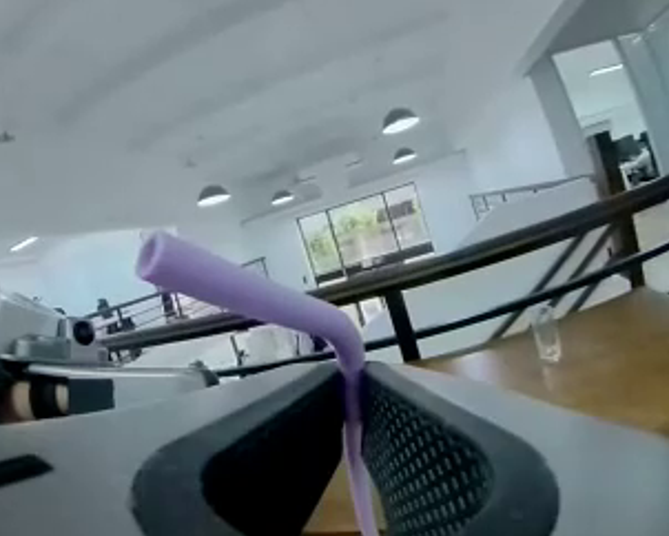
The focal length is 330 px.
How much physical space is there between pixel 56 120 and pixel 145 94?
1344 millimetres

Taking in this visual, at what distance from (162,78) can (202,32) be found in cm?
103.9

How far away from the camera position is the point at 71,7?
1973mm

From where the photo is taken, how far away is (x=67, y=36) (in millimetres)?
2293

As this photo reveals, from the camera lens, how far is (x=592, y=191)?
2.257 meters

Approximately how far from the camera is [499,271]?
2.479 meters

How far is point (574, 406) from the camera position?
0.583 m

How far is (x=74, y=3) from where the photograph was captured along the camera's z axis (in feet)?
6.358

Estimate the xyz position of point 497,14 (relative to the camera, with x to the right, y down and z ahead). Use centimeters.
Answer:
(157.6, -238.0, 240.9)

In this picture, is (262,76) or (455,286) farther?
(262,76)

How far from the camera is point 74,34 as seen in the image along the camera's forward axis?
2312 millimetres

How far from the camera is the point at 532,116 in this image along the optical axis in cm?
326.0

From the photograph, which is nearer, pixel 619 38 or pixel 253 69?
pixel 619 38

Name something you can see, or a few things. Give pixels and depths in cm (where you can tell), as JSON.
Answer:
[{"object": "table", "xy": [645, 362], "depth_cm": 57.6}, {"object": "purple bendy straw", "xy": [258, 282]}, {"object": "cup", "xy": [546, 337], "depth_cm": 75.8}]

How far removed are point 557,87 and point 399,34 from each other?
7.741 ft

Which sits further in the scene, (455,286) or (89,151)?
(89,151)

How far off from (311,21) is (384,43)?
1353 millimetres

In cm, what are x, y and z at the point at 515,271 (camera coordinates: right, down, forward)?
(141.4, 6.3, 245.0)
